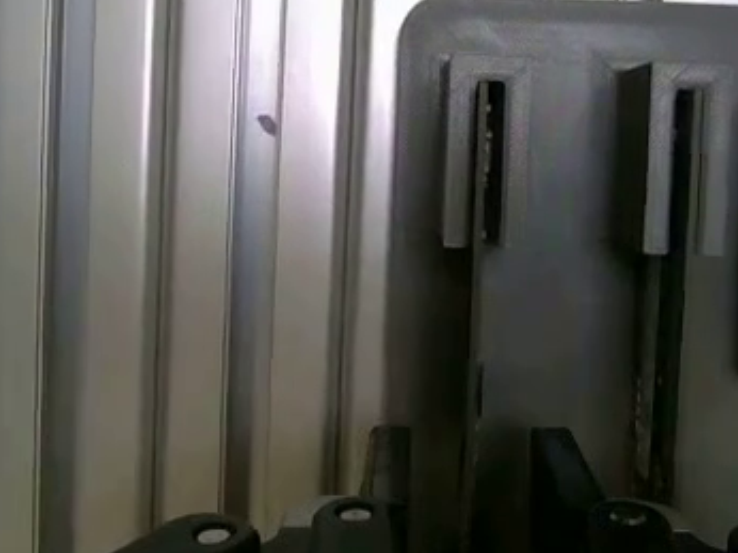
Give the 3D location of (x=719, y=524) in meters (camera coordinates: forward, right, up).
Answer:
(0.179, 0.074, -0.052)

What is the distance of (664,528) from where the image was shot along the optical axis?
0.10 meters

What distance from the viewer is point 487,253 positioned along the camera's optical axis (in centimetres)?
17.2

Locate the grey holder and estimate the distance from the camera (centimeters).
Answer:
(566, 317), 17.4 centimeters

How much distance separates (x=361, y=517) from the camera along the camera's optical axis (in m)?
0.11

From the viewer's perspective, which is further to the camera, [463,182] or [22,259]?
[22,259]

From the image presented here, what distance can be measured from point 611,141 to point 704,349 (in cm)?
4.8

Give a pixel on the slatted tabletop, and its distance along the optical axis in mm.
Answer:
(109, 146), 179 mm

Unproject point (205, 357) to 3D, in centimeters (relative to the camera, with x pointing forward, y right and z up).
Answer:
(18.5, -3.5, -1.7)

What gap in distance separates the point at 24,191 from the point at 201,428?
0.06 metres

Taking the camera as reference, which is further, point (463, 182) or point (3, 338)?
point (3, 338)

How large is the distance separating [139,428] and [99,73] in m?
0.08

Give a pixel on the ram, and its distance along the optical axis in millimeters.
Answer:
[472,317], 171 millimeters

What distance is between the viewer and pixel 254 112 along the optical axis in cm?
17.9

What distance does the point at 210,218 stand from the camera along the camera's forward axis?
7.13 inches

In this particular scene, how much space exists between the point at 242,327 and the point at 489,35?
0.268 feet

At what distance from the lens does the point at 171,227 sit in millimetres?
182

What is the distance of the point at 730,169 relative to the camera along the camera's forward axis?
16.8cm

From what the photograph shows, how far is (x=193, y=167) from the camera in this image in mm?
180
